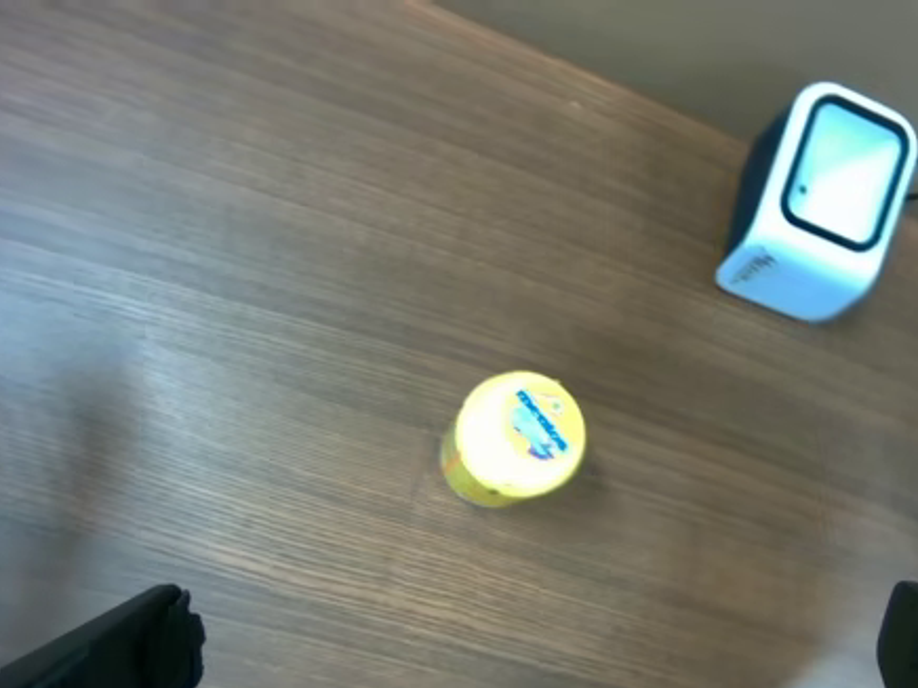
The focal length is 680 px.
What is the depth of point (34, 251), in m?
0.357
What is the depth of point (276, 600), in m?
0.345
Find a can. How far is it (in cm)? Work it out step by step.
Pixel: (512, 444)
Edge pixels: (492, 379), (528, 498)
Apparent span = √((528 − 492)² + (498 − 379)²) = 124 px
Actual span ≈ 5.4 cm
Distance from the camera = focal length × actual span / apparent span = 680 × 5.4 / 124 = 29.6 cm
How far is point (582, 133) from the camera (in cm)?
46.7
